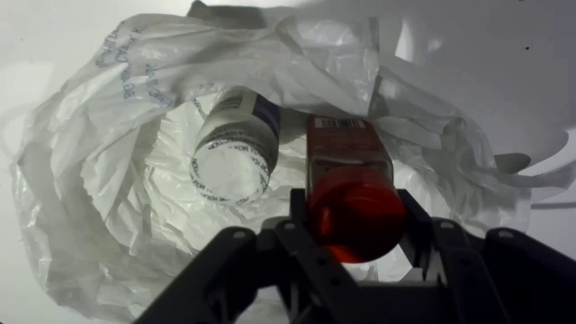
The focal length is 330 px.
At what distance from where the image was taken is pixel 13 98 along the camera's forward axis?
0.246 metres

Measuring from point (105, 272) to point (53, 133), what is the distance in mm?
124

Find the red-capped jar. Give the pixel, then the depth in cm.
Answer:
(351, 180), 14.2 cm

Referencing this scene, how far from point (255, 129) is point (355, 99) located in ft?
0.172

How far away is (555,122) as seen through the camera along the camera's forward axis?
9.08 inches

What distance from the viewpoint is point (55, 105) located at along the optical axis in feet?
0.588

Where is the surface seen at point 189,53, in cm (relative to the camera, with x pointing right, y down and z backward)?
(-4.4, -4.9, -14.6)

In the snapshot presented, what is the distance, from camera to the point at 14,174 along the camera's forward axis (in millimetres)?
196

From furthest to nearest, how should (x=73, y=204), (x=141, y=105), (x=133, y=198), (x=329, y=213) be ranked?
(x=133, y=198)
(x=73, y=204)
(x=141, y=105)
(x=329, y=213)

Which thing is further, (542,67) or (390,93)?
(542,67)

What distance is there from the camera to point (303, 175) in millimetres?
245

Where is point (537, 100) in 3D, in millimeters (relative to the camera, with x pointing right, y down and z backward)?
(167, -43, -223)

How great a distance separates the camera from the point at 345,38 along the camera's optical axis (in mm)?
143

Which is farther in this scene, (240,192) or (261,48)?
(240,192)

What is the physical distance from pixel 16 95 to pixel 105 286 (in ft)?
0.516

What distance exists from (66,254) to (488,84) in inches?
12.15

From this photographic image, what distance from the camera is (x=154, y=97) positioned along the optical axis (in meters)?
0.160

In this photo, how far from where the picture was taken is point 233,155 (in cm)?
15.9

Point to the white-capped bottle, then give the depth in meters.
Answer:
(231, 162), 0.161 meters
